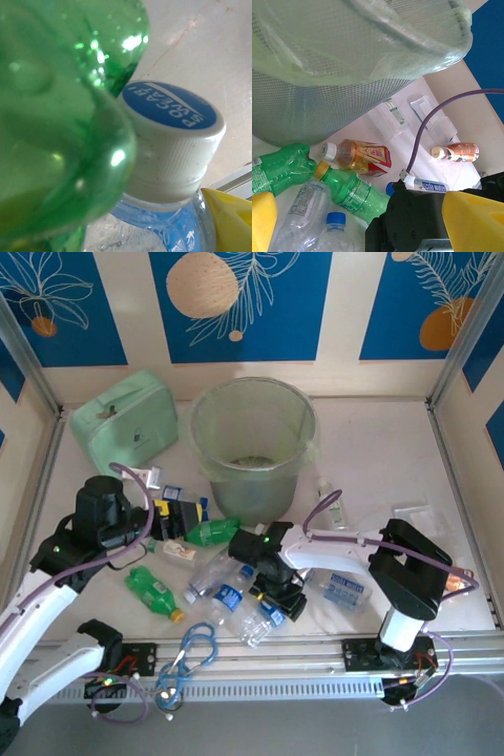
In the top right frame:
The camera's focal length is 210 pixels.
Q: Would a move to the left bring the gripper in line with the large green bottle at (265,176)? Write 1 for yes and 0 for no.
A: 1
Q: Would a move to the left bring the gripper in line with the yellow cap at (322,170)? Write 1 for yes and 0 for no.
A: 1
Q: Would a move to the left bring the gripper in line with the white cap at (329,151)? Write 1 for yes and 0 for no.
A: 1
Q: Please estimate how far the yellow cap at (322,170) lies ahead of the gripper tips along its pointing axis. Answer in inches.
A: about 7.7 inches
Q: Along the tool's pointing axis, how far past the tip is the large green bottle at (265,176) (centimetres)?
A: about 13.5 centimetres
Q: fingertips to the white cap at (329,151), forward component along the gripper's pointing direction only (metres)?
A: about 0.228 metres
